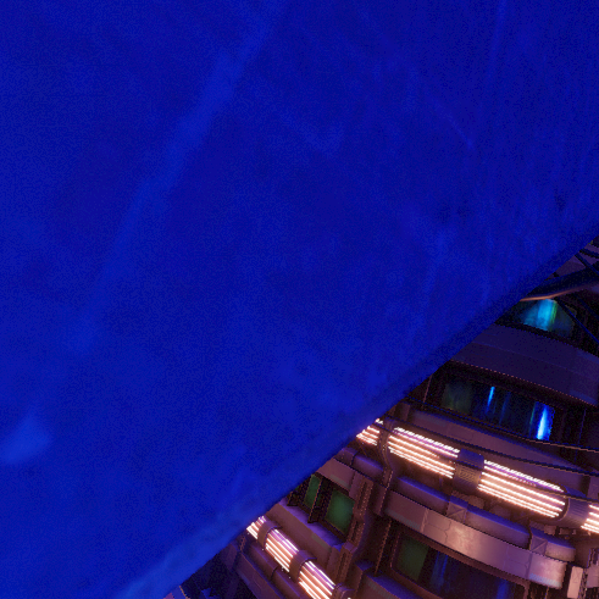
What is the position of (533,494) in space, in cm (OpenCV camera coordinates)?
(553, 465, 966)

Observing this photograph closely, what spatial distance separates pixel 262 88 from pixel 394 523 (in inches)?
509

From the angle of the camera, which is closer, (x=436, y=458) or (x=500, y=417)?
(x=436, y=458)

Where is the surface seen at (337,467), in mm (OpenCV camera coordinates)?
(1200, 5549, 12886)

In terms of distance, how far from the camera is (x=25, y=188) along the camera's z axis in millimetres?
437

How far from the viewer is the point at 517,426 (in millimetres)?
11326

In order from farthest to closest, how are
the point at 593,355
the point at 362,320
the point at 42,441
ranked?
the point at 593,355, the point at 362,320, the point at 42,441

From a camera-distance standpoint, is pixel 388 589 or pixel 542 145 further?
pixel 388 589

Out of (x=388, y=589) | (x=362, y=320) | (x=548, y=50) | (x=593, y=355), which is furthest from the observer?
(x=593, y=355)

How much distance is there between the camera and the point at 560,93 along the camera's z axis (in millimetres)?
1309

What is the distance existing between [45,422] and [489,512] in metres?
12.5

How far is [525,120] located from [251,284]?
102cm

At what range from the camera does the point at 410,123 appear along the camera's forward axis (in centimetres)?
86

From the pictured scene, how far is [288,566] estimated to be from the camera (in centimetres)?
1204

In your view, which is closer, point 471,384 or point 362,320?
point 362,320

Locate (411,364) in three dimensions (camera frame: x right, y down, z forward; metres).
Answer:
(0.25, 0.15, 0.90)

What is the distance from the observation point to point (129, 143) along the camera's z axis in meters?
0.51

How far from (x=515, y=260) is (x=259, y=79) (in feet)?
2.99

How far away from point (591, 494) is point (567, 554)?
167cm

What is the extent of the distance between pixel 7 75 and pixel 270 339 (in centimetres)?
49

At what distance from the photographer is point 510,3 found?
1.09m

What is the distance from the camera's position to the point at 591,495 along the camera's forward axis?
419 inches

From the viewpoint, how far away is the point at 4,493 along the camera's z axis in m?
0.43
